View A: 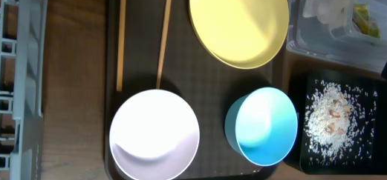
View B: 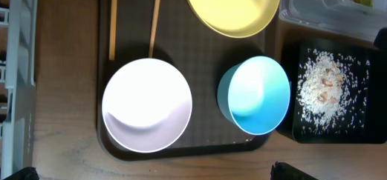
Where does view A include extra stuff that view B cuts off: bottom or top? top
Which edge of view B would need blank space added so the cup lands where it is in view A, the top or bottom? top
